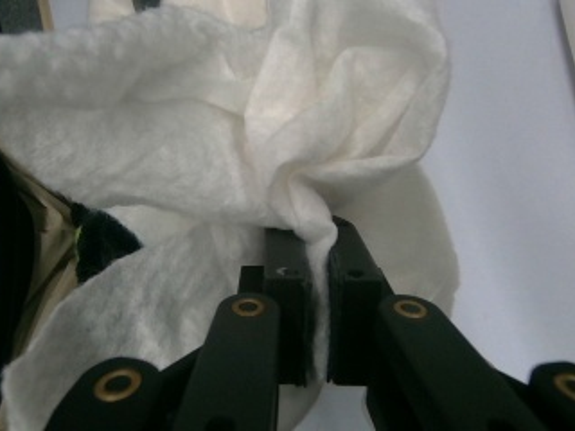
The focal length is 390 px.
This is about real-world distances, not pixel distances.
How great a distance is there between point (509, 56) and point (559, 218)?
0.122m

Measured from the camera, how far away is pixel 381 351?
68 mm

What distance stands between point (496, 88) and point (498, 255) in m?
0.121

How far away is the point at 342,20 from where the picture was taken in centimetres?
11.6

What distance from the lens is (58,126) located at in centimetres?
10.7

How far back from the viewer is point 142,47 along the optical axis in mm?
113

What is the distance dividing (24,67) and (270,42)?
0.069m

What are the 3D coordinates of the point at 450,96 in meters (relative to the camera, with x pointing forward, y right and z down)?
(0.278, 0.113, -0.084)

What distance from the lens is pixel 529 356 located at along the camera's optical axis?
233 mm

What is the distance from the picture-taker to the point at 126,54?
11.0 cm

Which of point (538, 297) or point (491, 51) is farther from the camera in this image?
point (491, 51)

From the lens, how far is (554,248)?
252 millimetres

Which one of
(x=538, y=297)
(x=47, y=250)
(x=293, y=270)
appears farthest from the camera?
(x=47, y=250)

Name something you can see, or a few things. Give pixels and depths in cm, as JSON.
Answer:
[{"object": "wet wipe", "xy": [247, 144], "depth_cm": 12.2}]

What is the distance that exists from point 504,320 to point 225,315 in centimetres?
22.3

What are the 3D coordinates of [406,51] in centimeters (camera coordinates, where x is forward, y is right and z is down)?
(11.2, 3.4, -4.7)

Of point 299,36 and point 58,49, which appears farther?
point 299,36

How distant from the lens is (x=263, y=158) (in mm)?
107
